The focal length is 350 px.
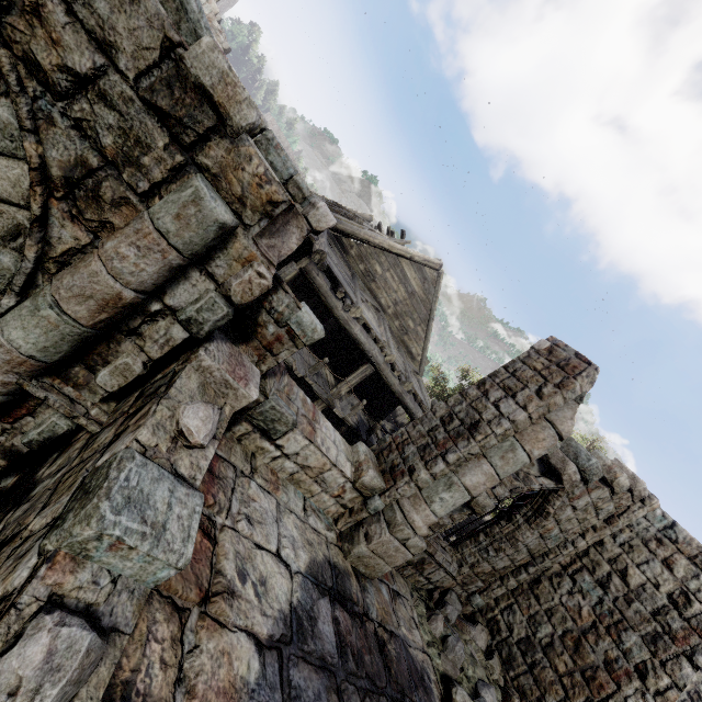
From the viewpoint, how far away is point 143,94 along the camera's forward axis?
2475 millimetres

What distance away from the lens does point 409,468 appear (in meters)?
6.51

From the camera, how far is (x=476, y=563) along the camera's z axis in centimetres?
860

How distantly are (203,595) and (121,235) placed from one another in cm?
325

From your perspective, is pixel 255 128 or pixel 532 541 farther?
pixel 532 541

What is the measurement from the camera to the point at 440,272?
46.2 feet

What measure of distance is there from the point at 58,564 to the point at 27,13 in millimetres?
3352

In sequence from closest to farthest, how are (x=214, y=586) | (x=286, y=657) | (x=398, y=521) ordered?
(x=214, y=586) < (x=286, y=657) < (x=398, y=521)

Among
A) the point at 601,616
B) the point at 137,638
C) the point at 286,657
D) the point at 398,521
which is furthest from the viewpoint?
the point at 601,616

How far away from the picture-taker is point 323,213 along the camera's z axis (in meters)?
3.77

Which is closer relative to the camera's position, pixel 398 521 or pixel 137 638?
pixel 137 638

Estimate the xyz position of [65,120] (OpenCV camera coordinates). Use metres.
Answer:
(-2.00, -1.61, 2.45)

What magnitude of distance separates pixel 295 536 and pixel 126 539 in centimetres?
346

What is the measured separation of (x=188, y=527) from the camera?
2.56 meters

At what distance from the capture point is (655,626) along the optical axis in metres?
7.31

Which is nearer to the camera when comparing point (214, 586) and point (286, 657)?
point (214, 586)

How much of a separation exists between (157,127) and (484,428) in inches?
240

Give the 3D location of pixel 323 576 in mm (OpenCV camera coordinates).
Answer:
(-415, 3346, 5211)

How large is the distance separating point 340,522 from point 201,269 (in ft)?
17.3

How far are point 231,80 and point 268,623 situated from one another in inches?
197

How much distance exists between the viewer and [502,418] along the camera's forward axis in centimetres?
621

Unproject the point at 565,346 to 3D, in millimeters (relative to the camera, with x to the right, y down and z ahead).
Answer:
(4036, -93, 6605)

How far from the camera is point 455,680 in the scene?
671 cm
